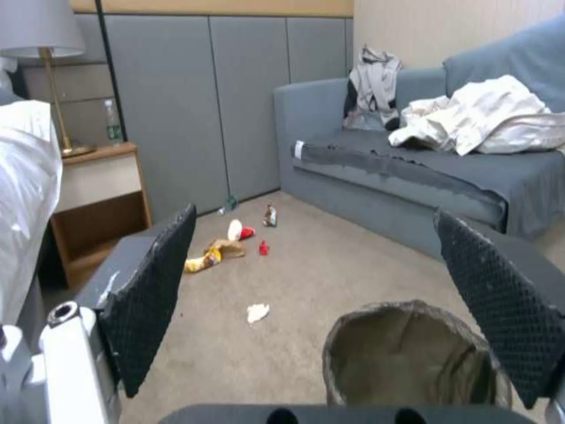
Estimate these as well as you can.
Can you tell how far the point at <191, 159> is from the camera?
175.8 cm
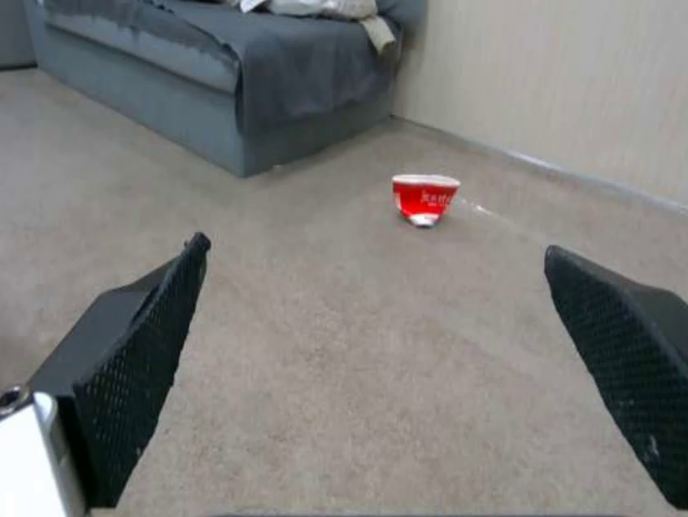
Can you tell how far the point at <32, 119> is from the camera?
129.6 cm
